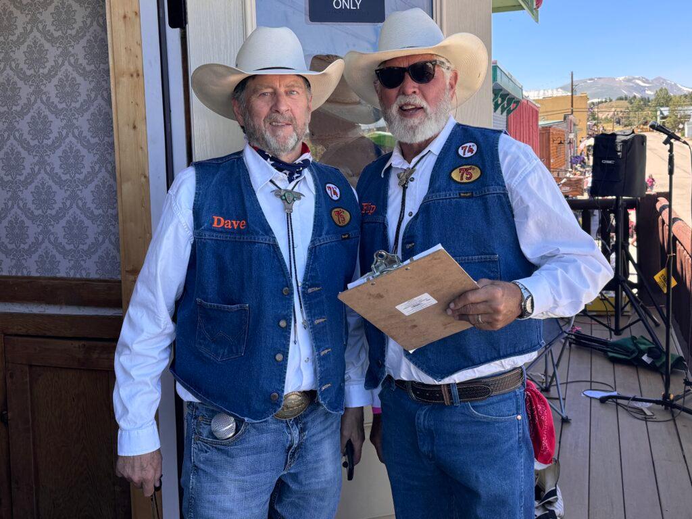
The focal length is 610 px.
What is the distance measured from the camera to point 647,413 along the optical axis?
4504 millimetres

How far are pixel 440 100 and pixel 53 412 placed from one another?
6.99 feet

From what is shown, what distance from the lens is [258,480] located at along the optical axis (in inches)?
68.2

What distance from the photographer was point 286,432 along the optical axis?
1752mm

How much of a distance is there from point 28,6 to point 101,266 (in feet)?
3.80

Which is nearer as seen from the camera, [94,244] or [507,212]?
[507,212]

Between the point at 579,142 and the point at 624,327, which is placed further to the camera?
the point at 579,142

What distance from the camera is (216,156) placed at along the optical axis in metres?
2.37

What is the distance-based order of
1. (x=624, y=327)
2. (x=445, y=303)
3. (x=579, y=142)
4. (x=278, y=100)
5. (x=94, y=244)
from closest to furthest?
(x=445, y=303)
(x=278, y=100)
(x=94, y=244)
(x=624, y=327)
(x=579, y=142)

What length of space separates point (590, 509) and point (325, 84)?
2640 mm

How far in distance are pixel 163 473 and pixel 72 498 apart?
636 mm

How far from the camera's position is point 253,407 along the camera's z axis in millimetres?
1688

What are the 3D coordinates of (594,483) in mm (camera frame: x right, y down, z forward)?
(1433, 1292, 3537)

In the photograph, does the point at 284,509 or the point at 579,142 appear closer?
the point at 284,509

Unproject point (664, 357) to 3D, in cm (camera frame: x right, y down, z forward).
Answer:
(286, 88, 550)

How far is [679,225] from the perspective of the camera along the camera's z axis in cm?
571

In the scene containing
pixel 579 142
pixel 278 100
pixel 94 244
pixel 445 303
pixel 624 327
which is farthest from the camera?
pixel 579 142

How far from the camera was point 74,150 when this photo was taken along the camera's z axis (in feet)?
8.78

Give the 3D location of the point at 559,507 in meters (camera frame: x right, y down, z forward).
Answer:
(1.07, 1.25, 3.08)

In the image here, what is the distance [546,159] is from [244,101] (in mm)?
23901

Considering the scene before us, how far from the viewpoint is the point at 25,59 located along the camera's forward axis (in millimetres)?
2672

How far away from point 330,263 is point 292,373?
1.13ft

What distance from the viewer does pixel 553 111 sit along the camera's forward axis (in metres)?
44.8
